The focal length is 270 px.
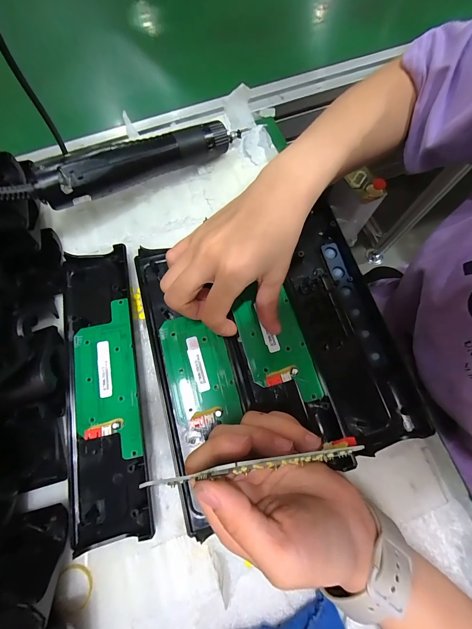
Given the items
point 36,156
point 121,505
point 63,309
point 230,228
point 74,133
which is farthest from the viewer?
point 74,133

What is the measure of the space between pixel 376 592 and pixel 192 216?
0.32m

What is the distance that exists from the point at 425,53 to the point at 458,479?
14.28 inches

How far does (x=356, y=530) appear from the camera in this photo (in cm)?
15.6

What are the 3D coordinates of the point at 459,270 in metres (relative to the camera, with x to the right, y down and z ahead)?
(0.175, -0.035, 0.213)

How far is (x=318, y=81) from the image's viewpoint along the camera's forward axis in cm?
36.3

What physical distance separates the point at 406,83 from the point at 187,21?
3.909ft

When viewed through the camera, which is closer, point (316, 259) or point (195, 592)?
point (195, 592)

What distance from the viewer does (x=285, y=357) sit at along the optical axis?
0.795 ft

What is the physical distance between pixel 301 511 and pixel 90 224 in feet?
1.05

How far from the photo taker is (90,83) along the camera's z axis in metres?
1.04

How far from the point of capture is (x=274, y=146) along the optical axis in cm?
33.1

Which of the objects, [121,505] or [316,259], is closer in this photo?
[121,505]

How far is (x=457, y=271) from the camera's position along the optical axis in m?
0.21

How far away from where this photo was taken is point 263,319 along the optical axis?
9.21 inches

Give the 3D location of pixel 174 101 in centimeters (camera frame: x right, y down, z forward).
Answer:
(-30.0, -104.4, 132.8)

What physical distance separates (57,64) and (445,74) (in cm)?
123.2

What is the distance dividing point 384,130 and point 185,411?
1.027 ft

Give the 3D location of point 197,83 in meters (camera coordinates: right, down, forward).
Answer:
(-0.189, -1.141, 1.339)

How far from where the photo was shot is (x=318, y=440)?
16.3cm

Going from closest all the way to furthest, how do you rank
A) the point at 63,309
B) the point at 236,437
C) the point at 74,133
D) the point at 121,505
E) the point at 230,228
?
the point at 236,437
the point at 230,228
the point at 121,505
the point at 63,309
the point at 74,133

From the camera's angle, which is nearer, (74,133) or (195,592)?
(195,592)

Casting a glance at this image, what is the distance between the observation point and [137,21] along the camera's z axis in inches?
35.94
